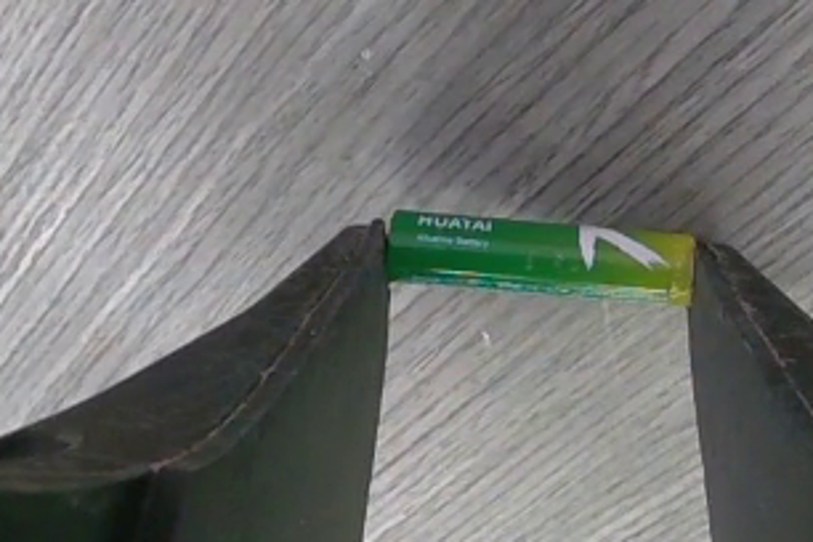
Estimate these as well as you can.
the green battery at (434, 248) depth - 142 millimeters
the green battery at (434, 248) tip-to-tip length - 42 millimeters
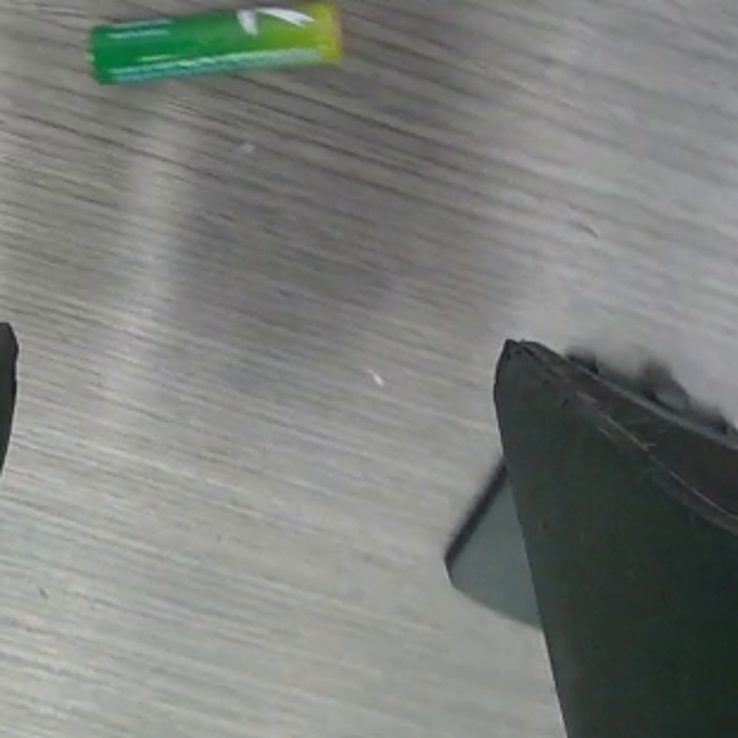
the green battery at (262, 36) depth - 157 millimeters
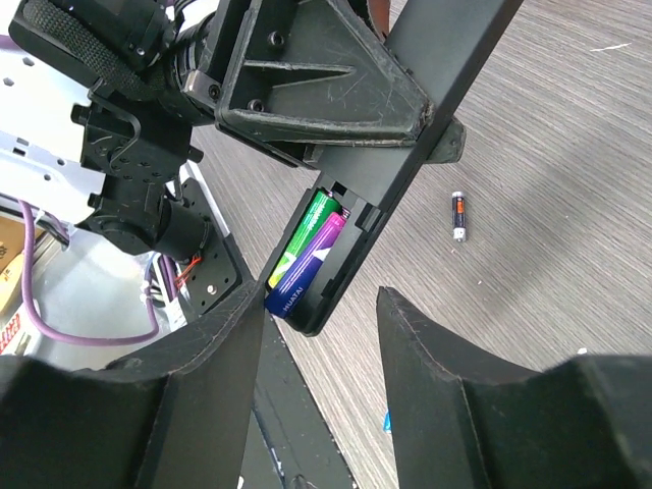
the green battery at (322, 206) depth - 147 millimeters
